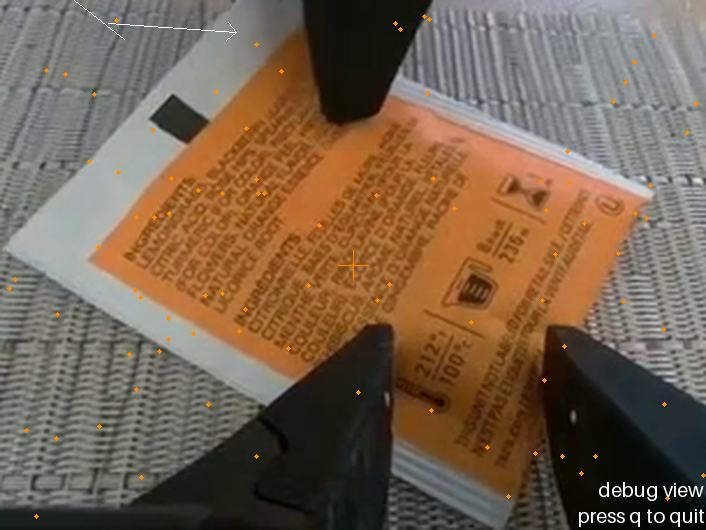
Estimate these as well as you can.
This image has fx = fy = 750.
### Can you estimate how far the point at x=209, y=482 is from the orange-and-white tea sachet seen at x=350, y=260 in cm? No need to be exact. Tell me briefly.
Roughly 7cm in a straight line.

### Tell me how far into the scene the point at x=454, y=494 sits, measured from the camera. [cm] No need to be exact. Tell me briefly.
It's 11cm away.

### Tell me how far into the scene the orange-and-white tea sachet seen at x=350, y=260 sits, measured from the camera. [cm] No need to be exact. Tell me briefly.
That's 13cm.

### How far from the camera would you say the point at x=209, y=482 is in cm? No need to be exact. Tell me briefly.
It's about 6cm away.

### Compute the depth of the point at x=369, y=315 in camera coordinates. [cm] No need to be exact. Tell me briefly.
Maybe 13cm.

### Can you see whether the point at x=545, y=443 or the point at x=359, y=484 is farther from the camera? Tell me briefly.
It's the point at x=545, y=443.

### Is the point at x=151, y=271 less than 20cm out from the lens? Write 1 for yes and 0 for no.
1

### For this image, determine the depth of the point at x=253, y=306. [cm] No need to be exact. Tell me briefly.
13cm from the camera.

